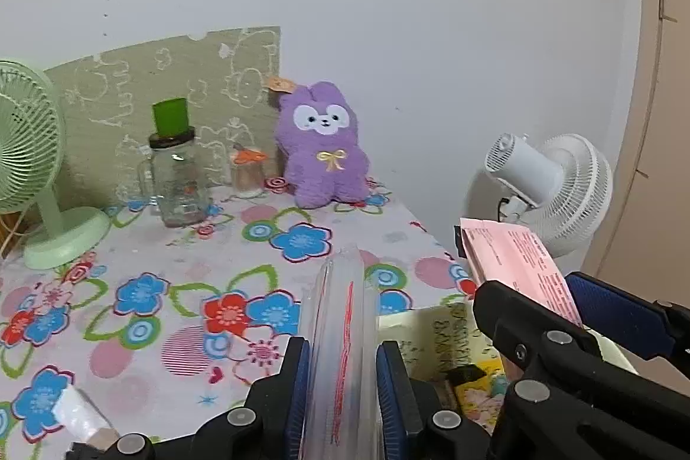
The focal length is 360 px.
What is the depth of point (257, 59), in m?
0.542
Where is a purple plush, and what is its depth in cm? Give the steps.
Position in the image: (317, 129)
Opposite edges: (286, 153), (357, 137)
Size in the image = √((357 - 286)² + (153 - 137)²) = 73 px
Real size ≈ 11.6 cm
Distance = focal length · real size / size in the image = 360 · 11.6 / 73 = 57.2 cm
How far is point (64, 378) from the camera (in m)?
0.274
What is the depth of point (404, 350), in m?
0.238
